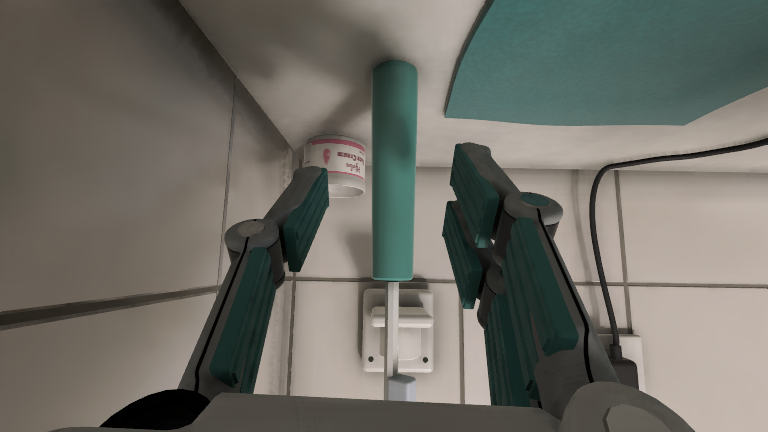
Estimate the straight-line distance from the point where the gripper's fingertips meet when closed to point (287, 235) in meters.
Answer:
0.043

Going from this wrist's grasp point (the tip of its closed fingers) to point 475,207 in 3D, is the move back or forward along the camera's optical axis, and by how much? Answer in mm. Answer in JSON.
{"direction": "back", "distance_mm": 28}

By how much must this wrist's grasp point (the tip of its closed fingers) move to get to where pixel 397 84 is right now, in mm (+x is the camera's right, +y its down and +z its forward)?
(7, -75, 66)

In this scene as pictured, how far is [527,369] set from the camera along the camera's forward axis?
6.1 cm

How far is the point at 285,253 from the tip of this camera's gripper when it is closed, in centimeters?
4.2

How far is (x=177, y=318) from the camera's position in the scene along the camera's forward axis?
0.188 metres

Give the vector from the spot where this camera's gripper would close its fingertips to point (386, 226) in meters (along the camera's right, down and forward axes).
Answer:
(0.000, 0.009, 0.056)

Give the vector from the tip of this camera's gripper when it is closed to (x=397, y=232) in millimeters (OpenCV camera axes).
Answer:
(6, 12, 55)

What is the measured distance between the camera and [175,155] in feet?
0.602

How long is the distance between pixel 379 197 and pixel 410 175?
2.2 cm

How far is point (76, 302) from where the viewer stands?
126 millimetres

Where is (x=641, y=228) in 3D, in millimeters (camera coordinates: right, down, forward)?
(318, 15, 411)

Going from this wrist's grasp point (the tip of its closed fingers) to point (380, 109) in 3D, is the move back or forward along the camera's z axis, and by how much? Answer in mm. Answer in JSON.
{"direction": "forward", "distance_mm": 67}

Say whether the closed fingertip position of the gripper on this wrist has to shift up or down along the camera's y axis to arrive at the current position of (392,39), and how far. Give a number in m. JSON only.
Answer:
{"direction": "up", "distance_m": 0.093}

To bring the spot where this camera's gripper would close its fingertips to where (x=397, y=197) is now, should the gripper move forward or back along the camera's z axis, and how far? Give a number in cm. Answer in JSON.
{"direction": "forward", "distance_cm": 5.8}

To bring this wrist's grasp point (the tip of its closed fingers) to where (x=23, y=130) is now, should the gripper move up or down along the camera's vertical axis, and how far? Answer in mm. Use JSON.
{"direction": "up", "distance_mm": 24}

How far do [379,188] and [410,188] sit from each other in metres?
0.018

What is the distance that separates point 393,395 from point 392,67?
0.607ft

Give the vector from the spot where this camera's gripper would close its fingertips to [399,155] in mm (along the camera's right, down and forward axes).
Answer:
(8, -32, 61)

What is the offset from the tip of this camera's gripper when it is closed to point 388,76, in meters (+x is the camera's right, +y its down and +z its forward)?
(0.001, -0.080, 0.067)
